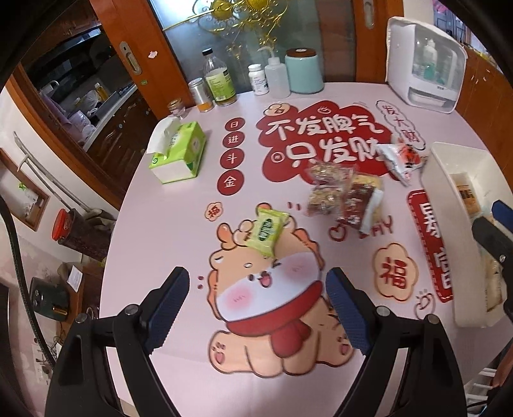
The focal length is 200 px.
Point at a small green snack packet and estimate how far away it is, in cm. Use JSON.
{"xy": [265, 233], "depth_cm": 29.0}
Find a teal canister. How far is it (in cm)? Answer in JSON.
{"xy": [305, 71], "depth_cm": 42.5}
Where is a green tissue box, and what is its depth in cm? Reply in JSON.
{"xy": [178, 151], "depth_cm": 36.5}
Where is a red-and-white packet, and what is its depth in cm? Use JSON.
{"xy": [402, 159], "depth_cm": 26.3}
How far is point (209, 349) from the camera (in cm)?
23.6
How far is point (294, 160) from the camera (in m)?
0.369
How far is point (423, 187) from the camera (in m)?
0.276
